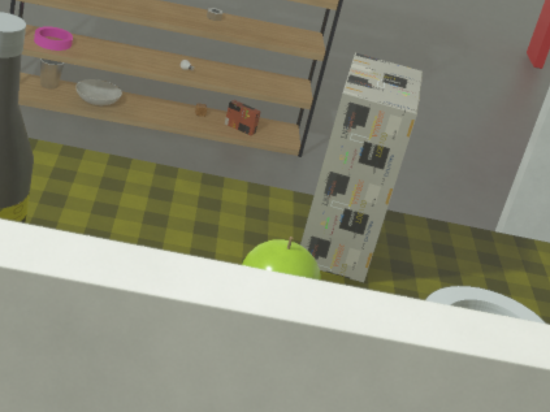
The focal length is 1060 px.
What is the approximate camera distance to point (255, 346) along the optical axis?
0.26 metres

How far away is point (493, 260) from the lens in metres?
0.99

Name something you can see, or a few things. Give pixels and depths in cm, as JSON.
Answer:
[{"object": "box", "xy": [362, 165], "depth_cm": 85.7}]

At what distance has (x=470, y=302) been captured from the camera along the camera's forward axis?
0.88 metres

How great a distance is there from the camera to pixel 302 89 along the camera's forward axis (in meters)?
2.92

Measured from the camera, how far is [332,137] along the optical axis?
85.0cm

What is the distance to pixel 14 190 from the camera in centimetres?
67.6
